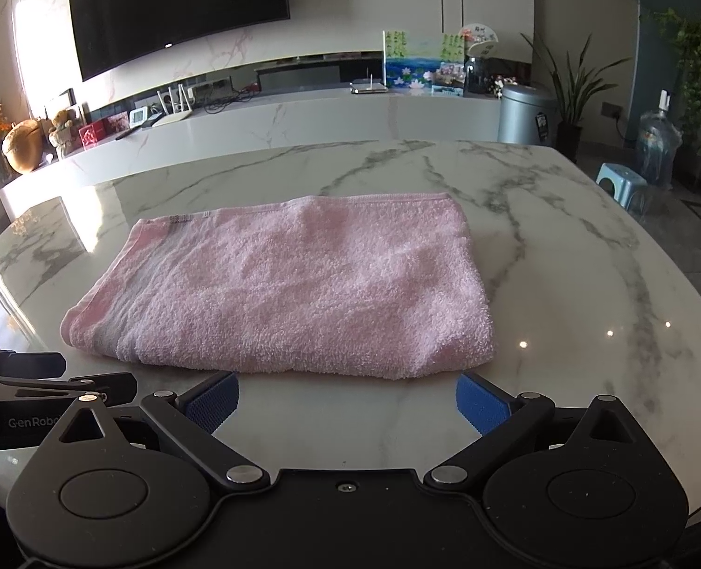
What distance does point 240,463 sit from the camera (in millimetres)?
59

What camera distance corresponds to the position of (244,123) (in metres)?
1.37

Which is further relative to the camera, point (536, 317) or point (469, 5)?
point (469, 5)

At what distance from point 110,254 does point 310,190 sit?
24.7cm

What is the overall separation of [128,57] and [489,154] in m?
1.78

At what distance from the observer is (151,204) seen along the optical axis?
0.42 m

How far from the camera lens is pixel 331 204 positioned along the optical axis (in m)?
0.29

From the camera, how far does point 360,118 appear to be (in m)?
1.36

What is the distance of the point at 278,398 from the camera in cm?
18.9

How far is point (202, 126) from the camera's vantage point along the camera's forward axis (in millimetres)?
1368

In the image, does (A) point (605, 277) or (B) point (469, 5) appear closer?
(A) point (605, 277)

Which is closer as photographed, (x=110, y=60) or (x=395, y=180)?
(x=395, y=180)

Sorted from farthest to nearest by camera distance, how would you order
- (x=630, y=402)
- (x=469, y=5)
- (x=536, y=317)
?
(x=469, y=5) → (x=536, y=317) → (x=630, y=402)

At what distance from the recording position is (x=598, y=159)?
1.50 meters

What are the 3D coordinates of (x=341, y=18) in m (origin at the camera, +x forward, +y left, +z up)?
(1.245, 0.039, 1.206)

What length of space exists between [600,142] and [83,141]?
3051 millimetres

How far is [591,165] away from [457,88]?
2.788 ft

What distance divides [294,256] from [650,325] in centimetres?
29.4

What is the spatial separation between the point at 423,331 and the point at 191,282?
16.6cm

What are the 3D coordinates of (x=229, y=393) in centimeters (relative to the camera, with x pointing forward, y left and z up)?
(11.4, 4.3, -3.8)

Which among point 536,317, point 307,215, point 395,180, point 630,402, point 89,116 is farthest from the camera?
point 89,116

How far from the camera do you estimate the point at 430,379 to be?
0.19m

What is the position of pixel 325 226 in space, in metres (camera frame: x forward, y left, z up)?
(0.278, 0.020, 0.046)
